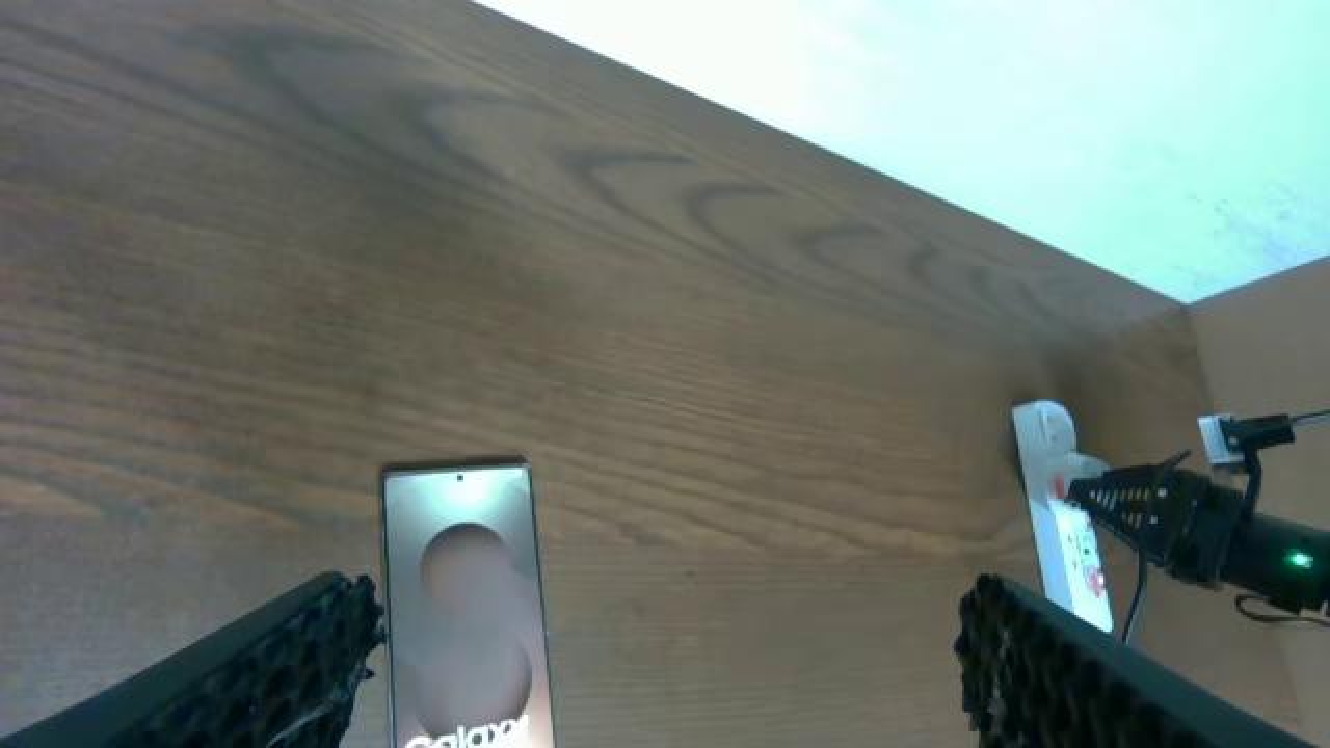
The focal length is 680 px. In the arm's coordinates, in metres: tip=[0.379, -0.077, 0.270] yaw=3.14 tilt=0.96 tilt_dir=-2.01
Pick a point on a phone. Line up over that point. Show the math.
Phone: at (468, 655)
Spot straight below the gripper: (363, 629)
Gap right in the image ≈ 0.049 m
Gap up in the image ≈ -0.011 m
Image right, in the arm's axes = (cos(yaw), sin(yaw)) = (cos(3.14), sin(3.14)) = (-1.000, 0.002)
Image up, in the arm's axes = (-sin(yaw), cos(yaw)) = (-0.002, -1.000)
Move = gap right × image right + gap up × image up = 0.049 × (-1.000, 0.002) + (-0.011) × (-0.002, -1.000) = (-0.049, 0.011) m
Target = tip + move = (0.379, -0.077) + (-0.049, 0.011) = (0.330, -0.066) m
Length of the move = √((-0.049)² + 0.011²) = 0.050 m
Lined up already (within 0.02 m)? 0.050 ≥ 0.02, so no
